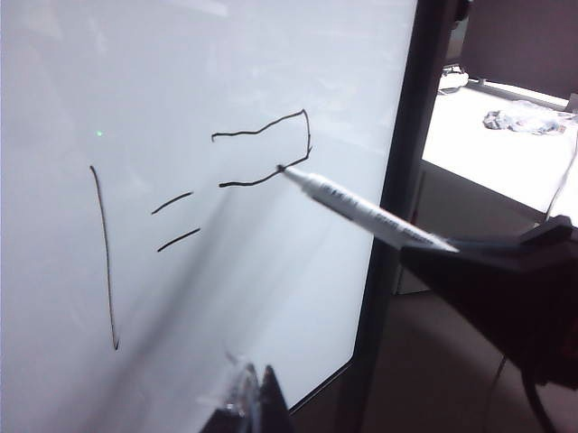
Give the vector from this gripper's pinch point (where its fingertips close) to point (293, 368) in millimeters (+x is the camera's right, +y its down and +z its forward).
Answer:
(5, 126, 351)

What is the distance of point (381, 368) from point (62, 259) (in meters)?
1.262

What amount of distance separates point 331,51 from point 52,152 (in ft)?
0.615

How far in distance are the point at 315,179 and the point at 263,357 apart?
223 mm

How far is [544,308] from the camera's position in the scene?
0.181 m

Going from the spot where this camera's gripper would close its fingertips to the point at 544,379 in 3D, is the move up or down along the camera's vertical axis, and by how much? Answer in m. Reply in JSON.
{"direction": "down", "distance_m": 0.031}

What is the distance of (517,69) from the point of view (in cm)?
137.6

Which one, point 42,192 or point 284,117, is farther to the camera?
point 284,117

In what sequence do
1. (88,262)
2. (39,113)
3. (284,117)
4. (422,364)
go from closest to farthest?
1. (39,113)
2. (88,262)
3. (284,117)
4. (422,364)

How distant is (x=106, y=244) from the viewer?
22.8 centimetres

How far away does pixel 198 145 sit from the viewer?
242mm

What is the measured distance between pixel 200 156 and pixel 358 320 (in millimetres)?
343

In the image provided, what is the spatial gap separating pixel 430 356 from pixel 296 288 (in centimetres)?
114.4

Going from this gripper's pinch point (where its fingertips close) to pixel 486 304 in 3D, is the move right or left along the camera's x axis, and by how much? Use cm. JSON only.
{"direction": "right", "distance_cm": 10.1}

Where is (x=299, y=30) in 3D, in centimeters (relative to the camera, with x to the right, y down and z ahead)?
(0.2, -11.8, 25.8)

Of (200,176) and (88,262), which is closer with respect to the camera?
(88,262)

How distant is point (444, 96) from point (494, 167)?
543 millimetres

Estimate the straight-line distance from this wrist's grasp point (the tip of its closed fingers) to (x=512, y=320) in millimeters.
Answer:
145

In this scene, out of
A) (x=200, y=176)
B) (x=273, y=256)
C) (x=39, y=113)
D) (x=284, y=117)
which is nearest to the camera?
(x=39, y=113)

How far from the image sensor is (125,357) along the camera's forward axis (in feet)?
0.895

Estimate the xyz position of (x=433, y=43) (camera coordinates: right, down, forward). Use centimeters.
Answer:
(11.4, -14.4, 34.1)

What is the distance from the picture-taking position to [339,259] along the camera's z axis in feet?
1.362

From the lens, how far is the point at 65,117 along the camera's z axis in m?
0.187

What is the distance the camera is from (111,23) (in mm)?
184

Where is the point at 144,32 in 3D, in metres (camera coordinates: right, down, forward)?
(-0.072, -0.088, 0.195)

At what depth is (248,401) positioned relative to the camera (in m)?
0.087

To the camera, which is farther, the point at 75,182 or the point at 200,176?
the point at 200,176
